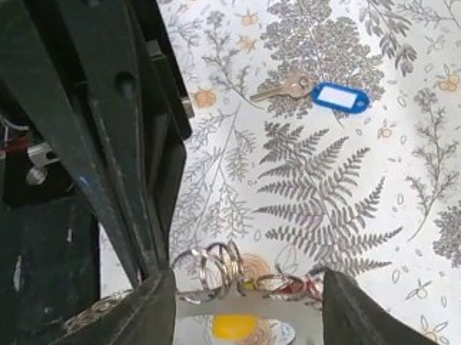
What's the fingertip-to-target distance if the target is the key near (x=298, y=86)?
35.4 centimeters, roughly.

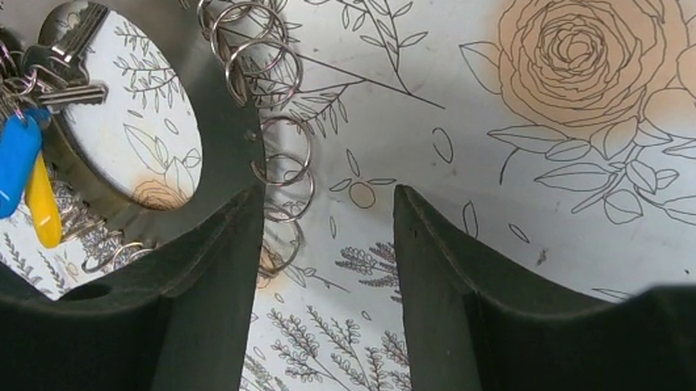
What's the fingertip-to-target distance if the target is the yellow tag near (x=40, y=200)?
14.4 centimeters, roughly.

